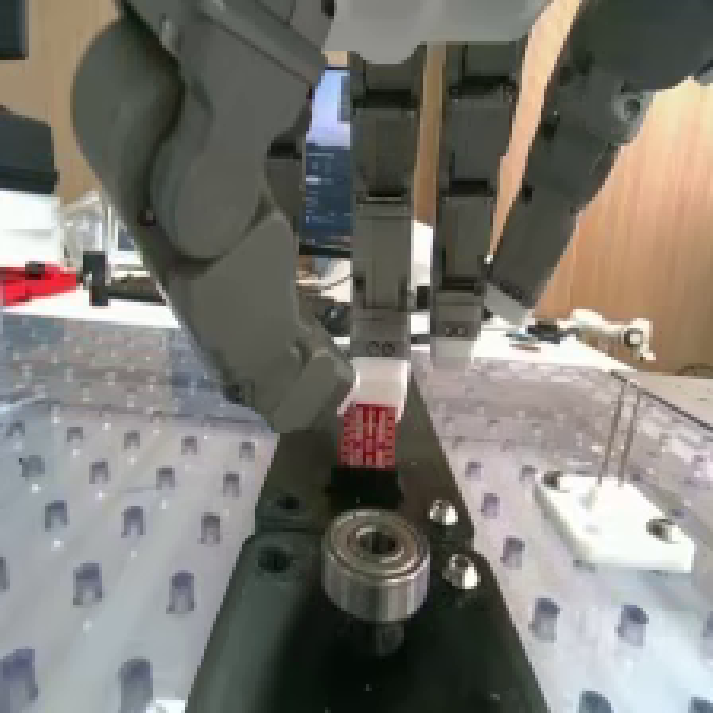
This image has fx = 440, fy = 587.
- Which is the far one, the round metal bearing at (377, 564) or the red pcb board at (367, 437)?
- The red pcb board
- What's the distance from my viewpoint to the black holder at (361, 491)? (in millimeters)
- Roughly 149 millimeters
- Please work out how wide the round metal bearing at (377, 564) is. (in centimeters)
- Roughly 2 centimeters
